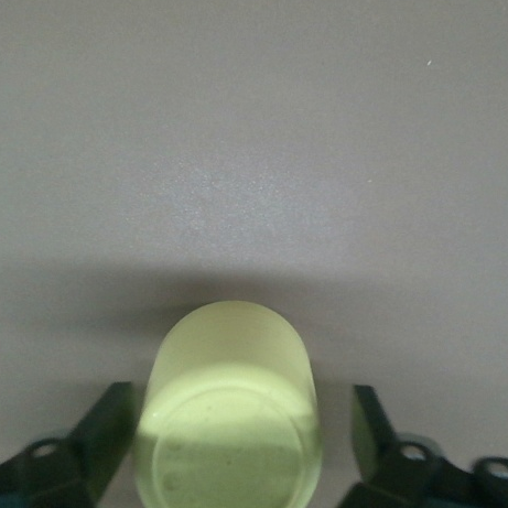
Q: Euclidean distance, fingertips → the yellow cup? Roughly is fine. Tell me briefly.
A: About 4 centimeters straight-line.
